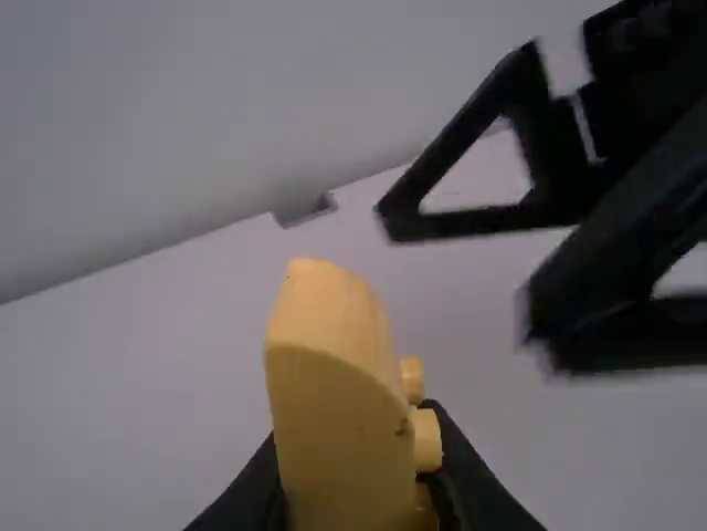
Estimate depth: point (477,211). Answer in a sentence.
It's 15.0 cm away.

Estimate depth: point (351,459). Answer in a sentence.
It's roughly 6.5 cm from the lens.

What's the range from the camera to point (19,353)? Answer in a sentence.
I'd estimate 34.8 cm.

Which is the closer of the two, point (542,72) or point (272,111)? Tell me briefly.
Closer: point (542,72)

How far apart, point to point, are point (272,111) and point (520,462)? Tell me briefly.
About 36.5 cm apart.

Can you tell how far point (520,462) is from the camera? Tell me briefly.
Depth: 30.6 cm.

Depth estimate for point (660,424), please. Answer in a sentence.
It's roughly 32.7 cm from the lens.

